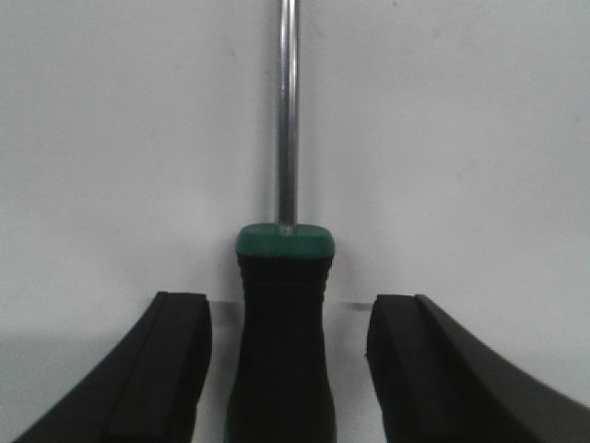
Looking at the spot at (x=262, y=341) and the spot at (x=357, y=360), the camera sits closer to the spot at (x=262, y=341).
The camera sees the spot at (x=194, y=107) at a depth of 0.12 metres.
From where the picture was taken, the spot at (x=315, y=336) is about 0.11 metres away.
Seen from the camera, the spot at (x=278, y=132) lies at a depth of 0.12 metres.
